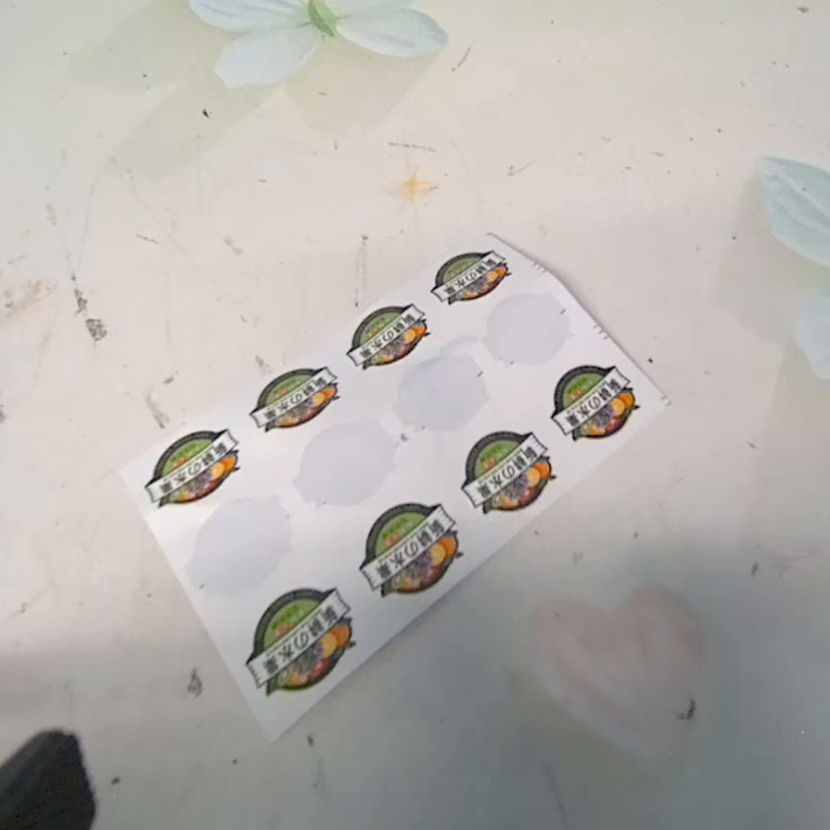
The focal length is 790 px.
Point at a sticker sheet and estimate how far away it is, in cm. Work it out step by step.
Position in the image: (341, 491)
Edge pixels: (194, 607), (575, 300)
Span in the image = sqrt((575 - 194)^2 + (607 - 300)^2) = 489 px
Real span ≈ 12.3 cm
Depth = focal length * real span / span in the image = 790 * 12.3 / 489 = 19.9 cm
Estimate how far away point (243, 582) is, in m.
0.178
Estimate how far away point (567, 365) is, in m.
0.213
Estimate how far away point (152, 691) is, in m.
0.165
